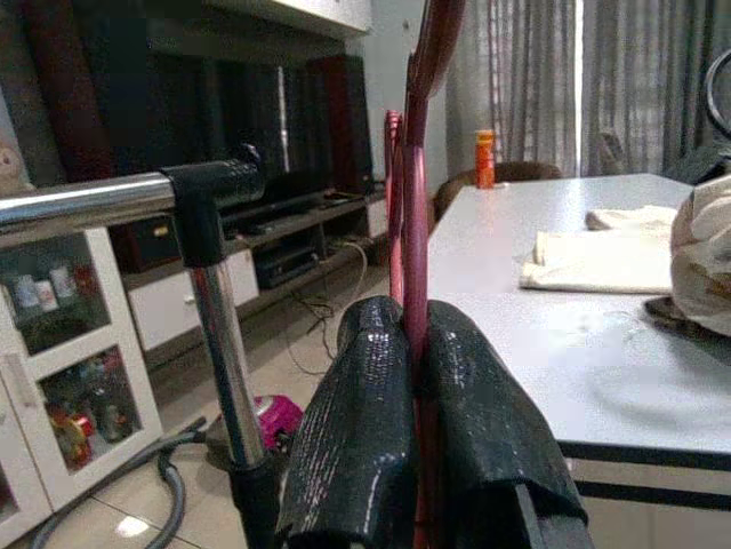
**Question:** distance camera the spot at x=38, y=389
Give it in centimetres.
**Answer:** 105.6 centimetres

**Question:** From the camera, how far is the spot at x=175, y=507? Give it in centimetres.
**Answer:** 111.8 centimetres

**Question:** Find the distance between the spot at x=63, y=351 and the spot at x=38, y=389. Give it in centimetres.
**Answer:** 9.5 centimetres

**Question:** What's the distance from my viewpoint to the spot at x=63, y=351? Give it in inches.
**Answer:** 43.3 inches

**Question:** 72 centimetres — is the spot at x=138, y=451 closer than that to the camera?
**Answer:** no

